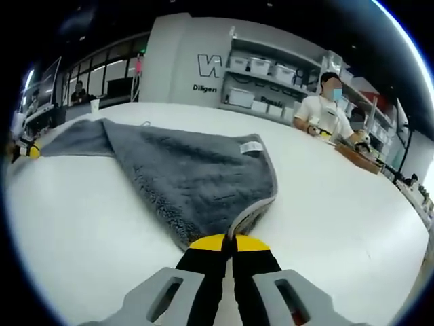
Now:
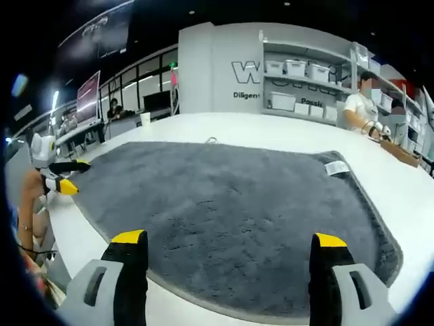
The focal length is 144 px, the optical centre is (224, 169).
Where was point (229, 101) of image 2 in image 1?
[188, 93]
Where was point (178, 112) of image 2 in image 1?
[136, 100]
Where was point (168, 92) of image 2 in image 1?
[131, 78]
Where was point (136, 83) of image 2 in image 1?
[104, 66]
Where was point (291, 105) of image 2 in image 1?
[249, 102]
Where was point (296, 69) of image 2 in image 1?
[259, 67]
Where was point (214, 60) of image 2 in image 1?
[181, 51]
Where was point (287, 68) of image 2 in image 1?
[251, 66]
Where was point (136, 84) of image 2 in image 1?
[104, 68]
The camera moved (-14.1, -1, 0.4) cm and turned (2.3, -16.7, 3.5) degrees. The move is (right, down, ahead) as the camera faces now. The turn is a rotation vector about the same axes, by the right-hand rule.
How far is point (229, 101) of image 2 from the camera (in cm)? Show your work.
In image 1: (188, 93)
Lens distortion: too large to triangulate
Depth by eye ≈ 255.9 cm
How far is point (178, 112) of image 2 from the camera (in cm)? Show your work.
In image 1: (136, 100)
Lens distortion: too large to triangulate
Depth by eye ≈ 269.8 cm
